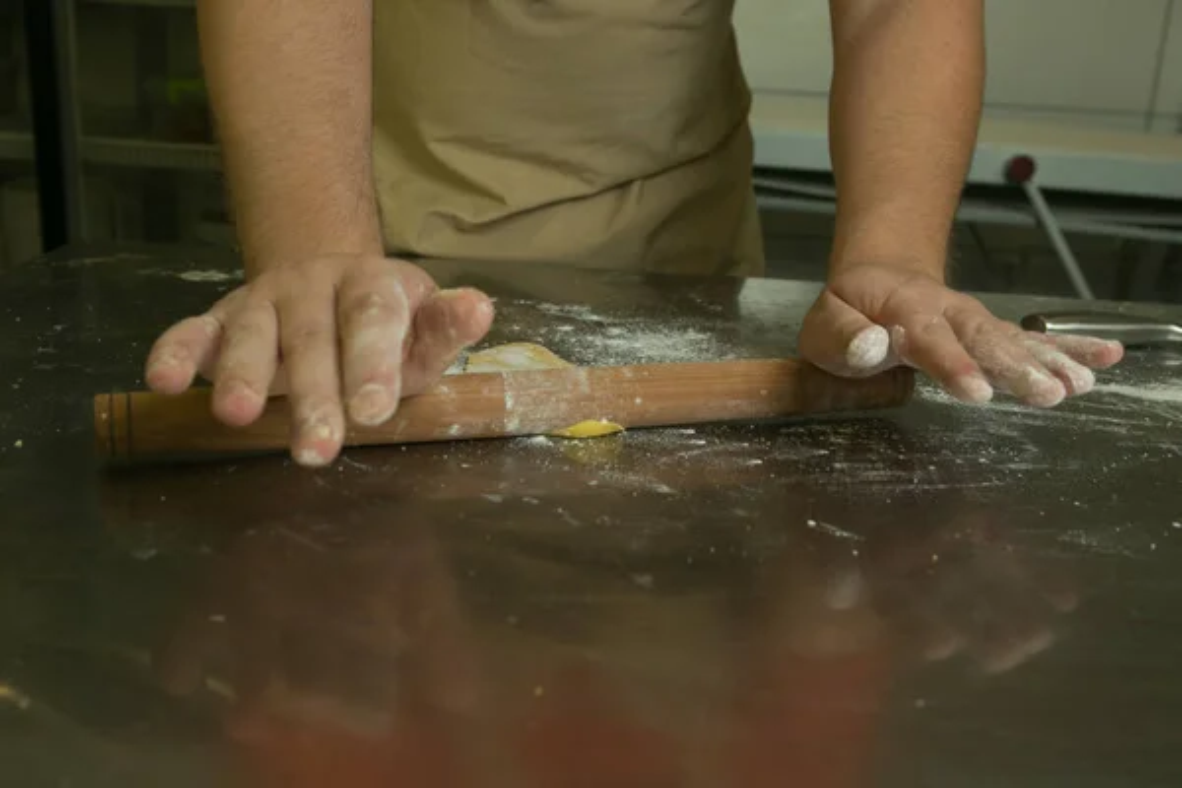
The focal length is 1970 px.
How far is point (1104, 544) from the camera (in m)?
0.938
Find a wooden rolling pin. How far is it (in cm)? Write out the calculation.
Position in the image: (509, 406)
Edges: (95, 430), (911, 383)
Span in the image = √((911 − 95)² + (430 − 383)²) = 817 px
Real span ≈ 42.5 cm
Distance = focal length × real span / span in the image = 1970 × 42.5 / 817 = 102.5 cm
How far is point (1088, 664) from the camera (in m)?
0.828
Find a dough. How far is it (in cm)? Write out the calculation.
Position in the image: (534, 363)
Edges: (489, 347), (613, 434)
Span in the image = √((613 − 489)² + (434 − 347)²) = 151 px
Real span ≈ 8.6 cm
Distance = focal length × real span / span in the image = 1970 × 8.6 / 151 = 112.2 cm
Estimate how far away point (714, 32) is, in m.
1.482
